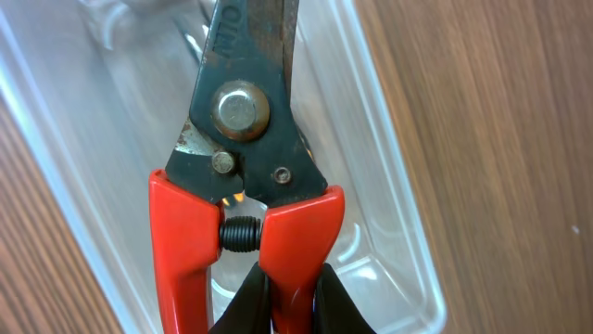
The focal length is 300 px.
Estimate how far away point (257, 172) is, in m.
0.078
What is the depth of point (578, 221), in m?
0.301
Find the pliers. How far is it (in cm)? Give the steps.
Position in the image: (239, 153)
Edges: (150, 187), (315, 163)
Apparent size = √((315 − 150)² + (187 − 163)²) = 167 px
Physical size ≈ 4.3 cm
Depth = focal length × physical size ÷ apparent size = 300 × 4.3 ÷ 167 = 7.7 cm
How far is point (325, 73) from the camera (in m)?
0.260
